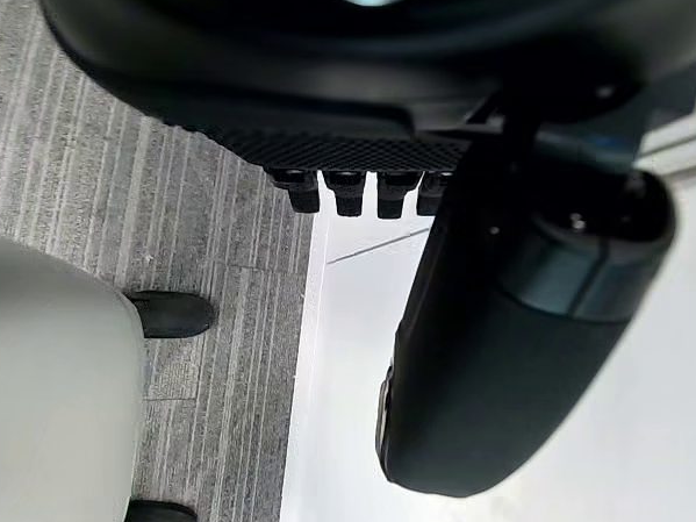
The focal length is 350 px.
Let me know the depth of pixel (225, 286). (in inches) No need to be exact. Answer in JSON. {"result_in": 23}
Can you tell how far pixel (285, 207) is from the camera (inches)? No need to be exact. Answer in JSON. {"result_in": 25}
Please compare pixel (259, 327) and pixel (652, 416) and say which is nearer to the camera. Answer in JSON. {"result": "pixel (652, 416)"}
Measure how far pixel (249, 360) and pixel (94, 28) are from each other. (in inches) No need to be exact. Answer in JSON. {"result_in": 23}
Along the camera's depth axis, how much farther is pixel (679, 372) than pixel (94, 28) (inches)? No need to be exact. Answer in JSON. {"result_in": 3}
